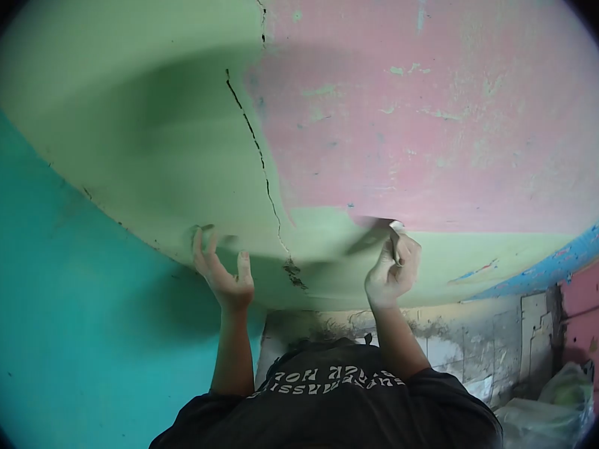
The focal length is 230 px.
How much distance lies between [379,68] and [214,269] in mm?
372

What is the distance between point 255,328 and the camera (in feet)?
4.232

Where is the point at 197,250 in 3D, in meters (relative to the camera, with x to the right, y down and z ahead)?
(-0.181, 0.045, 0.382)

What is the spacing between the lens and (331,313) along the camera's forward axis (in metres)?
1.433

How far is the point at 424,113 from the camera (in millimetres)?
177

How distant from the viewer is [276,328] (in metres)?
1.439

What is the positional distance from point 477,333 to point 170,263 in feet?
6.094

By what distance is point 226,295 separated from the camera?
1.277 ft

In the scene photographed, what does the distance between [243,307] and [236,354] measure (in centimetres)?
10.4

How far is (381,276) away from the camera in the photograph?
0.333m

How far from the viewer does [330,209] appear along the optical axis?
347 millimetres

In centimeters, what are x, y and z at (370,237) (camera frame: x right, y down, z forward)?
(13.2, 2.4, 41.6)

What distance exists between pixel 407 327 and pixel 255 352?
1259 millimetres

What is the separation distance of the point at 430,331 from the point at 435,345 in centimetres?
11.0

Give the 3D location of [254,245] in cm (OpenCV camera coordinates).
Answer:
(-9.4, 4.3, 47.7)

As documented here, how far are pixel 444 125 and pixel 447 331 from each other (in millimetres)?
1564

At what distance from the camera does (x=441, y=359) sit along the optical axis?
3.676ft

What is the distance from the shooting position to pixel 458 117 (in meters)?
0.170
